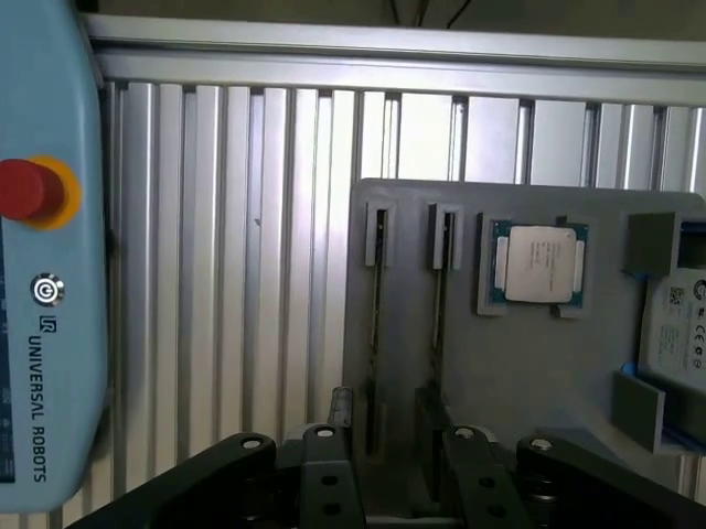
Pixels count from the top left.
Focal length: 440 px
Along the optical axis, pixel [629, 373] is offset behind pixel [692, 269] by 39 millimeters.
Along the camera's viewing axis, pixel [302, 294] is 263 millimeters out.
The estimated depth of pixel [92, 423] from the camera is 231 millimeters.
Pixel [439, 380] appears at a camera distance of 252 millimeters.
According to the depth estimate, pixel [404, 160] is 258 millimeters from the camera.
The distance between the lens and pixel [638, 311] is 255 millimeters.
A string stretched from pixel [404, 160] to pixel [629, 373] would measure 184 millimeters.
